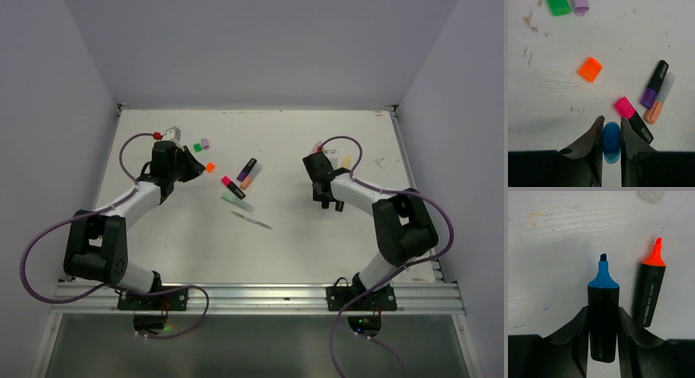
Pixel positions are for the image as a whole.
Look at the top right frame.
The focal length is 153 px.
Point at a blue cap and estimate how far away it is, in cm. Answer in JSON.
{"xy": [611, 141], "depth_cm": 12.0}
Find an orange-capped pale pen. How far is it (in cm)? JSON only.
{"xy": [660, 99], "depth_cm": 30.1}
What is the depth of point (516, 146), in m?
0.186
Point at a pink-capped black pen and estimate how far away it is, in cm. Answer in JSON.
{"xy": [633, 120], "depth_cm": 26.2}
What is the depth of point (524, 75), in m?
0.193
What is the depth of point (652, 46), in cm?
31.1
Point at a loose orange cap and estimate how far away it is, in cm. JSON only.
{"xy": [590, 69], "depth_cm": 22.6}
